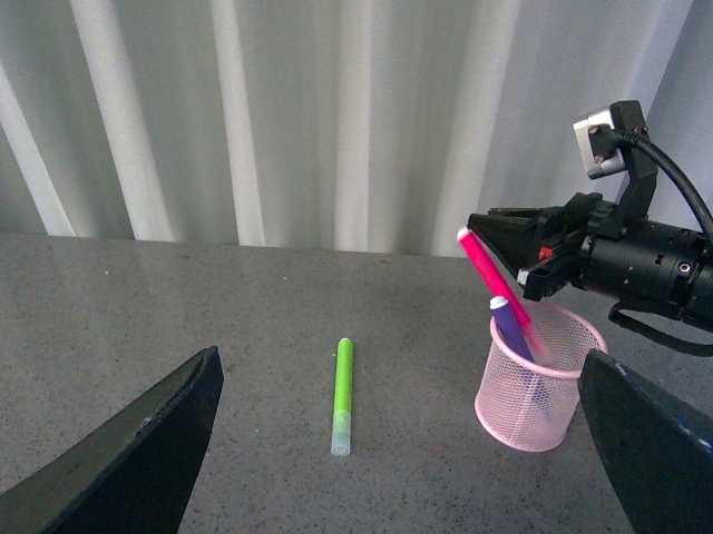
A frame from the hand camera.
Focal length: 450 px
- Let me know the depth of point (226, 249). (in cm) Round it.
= 65
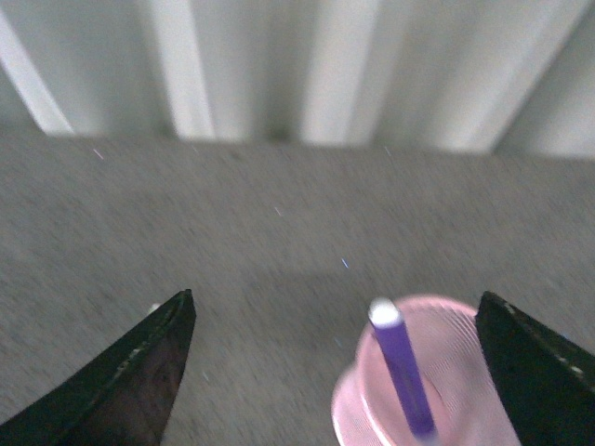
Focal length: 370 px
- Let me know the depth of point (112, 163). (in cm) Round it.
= 38
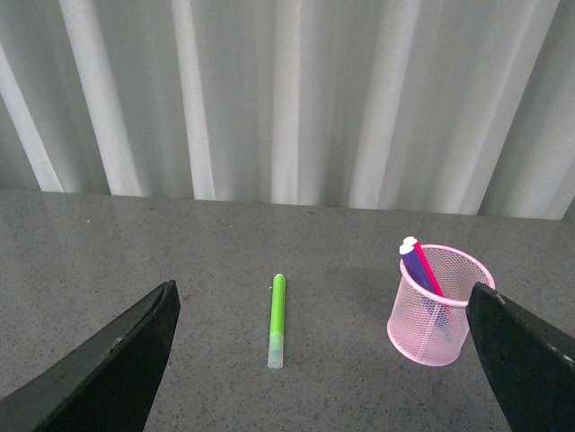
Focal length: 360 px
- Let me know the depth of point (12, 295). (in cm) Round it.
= 44
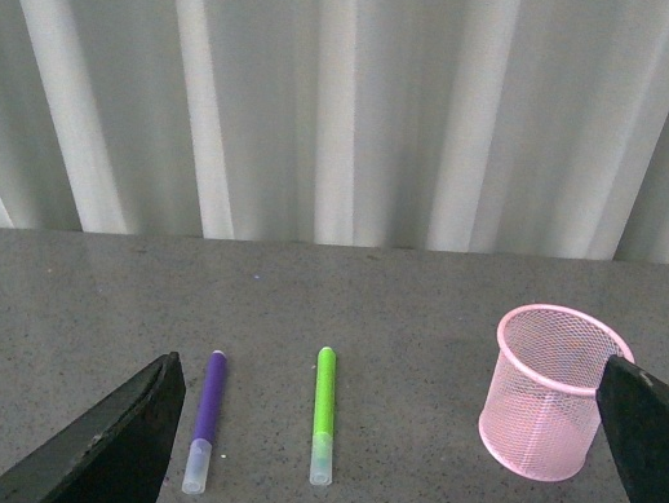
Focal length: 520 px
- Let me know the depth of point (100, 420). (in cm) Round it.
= 8
